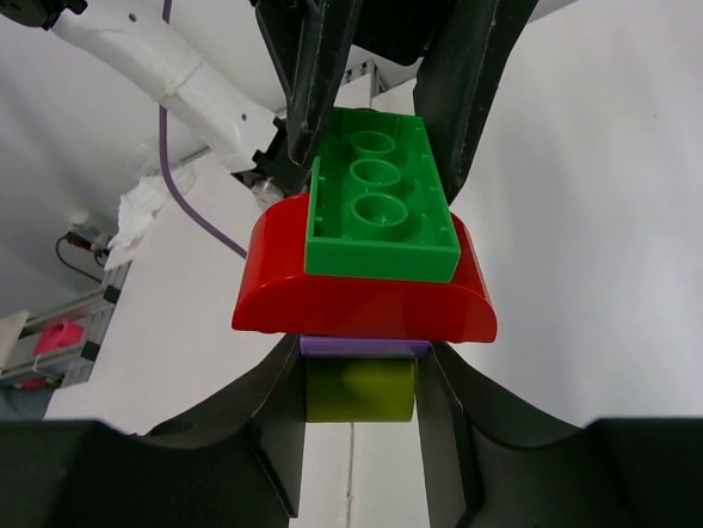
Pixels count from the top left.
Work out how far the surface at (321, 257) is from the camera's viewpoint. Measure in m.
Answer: 0.095 m.
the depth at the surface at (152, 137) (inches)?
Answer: 39.5 in.
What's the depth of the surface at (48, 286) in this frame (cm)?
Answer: 152.3 cm.
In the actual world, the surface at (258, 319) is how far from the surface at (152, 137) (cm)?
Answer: 102.0 cm.
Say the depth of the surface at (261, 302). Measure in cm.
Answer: 10.2 cm.
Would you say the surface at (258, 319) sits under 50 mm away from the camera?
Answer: No.
